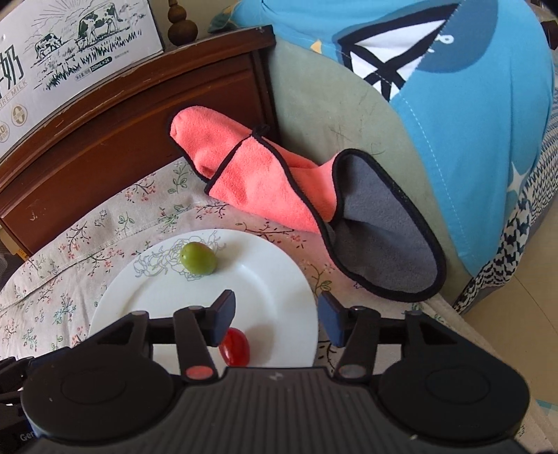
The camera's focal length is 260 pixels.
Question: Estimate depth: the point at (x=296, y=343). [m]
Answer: 0.168 m

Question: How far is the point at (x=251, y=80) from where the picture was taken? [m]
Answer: 0.297 m

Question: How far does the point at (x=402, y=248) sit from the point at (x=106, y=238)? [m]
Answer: 0.340 m

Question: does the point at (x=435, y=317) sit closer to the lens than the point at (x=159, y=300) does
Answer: yes

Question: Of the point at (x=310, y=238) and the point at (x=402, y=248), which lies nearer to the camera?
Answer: the point at (x=402, y=248)

